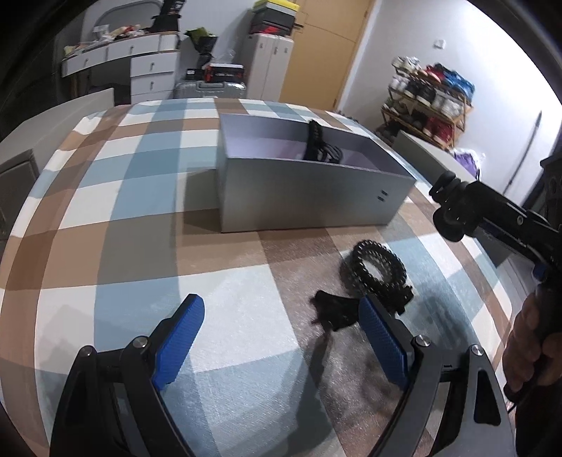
Q: Pixel (236, 361) or pixel (384, 197): which one is nearer the camera?
A: Pixel (236, 361).
Q: the depth at pixel (433, 121) in cm? Round it.
A: 102 centimetres.
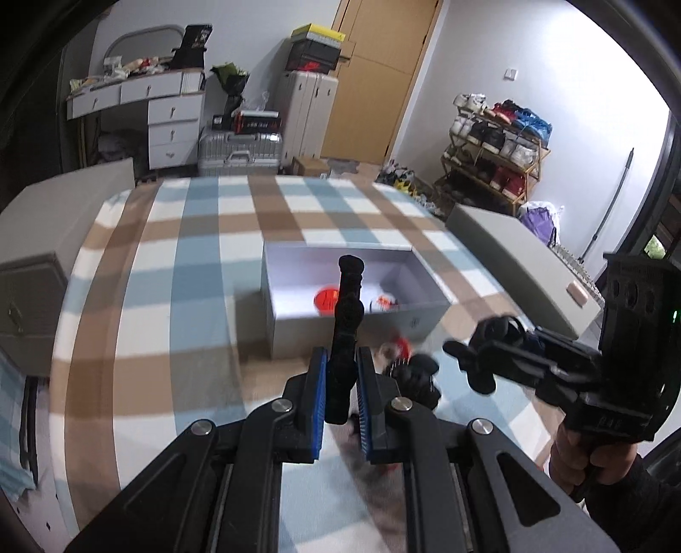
Q: Pixel (348, 209) or pixel (145, 361): which one is nearer the camera?
A: Pixel (145, 361).
Q: the depth at pixel (522, 299) in cm? Round it.
A: 43 centimetres.
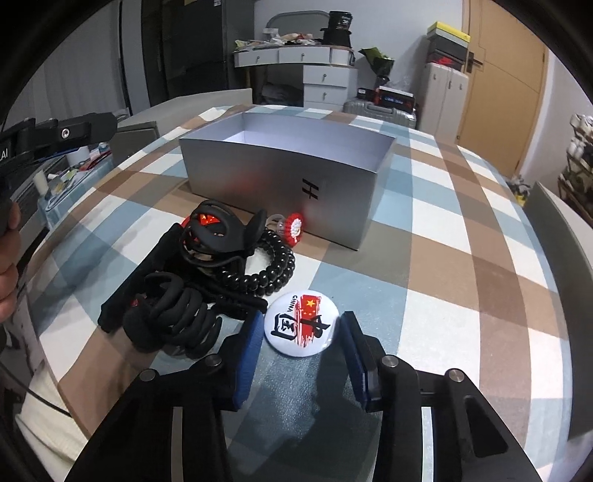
Q: Pixel (371, 208) or pixel (334, 127): which one is nearer the camera?
A: Pixel (371, 208).
Q: the depth at pixel (348, 76) in cm? Round it.
A: 121 centimetres.
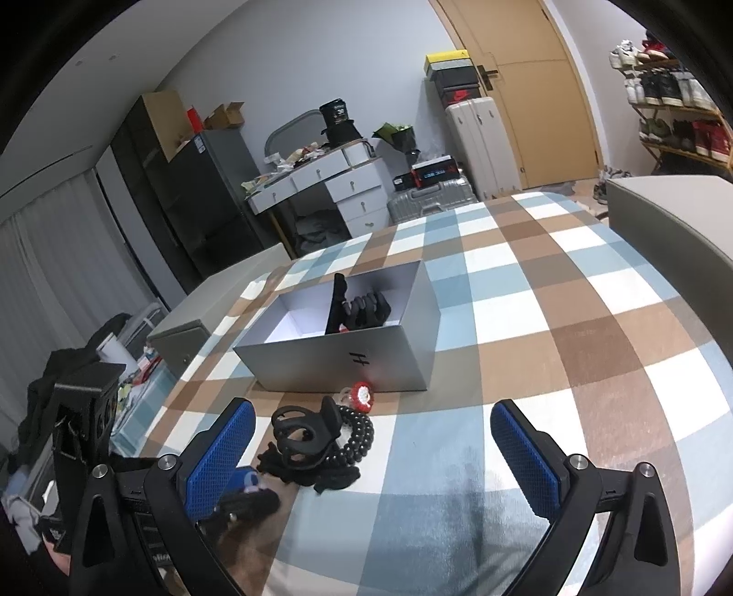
Q: Pixel (281, 303) or pixel (492, 549): which one is nearer the camera?
A: Pixel (492, 549).
Q: the depth at pixel (613, 300) in cm? Round it.
A: 19 centimetres.
